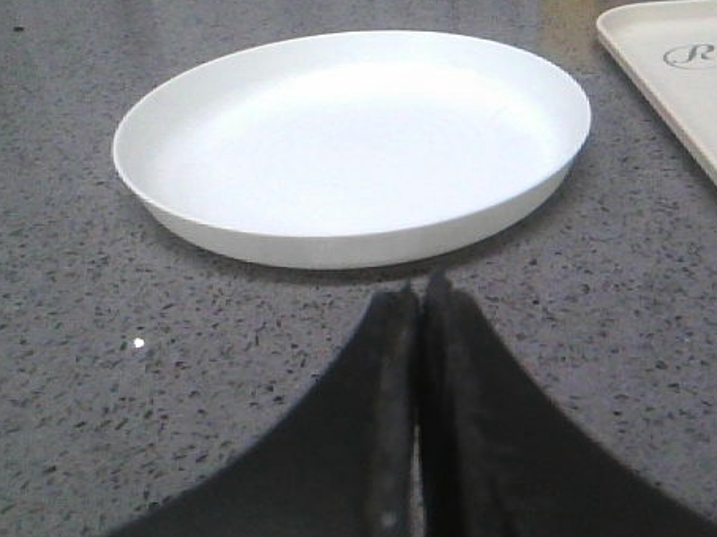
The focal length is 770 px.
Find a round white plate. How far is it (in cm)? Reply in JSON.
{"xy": [354, 136], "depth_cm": 33.8}
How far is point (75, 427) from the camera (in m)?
0.20
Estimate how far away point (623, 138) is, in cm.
32.4
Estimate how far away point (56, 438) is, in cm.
19.2
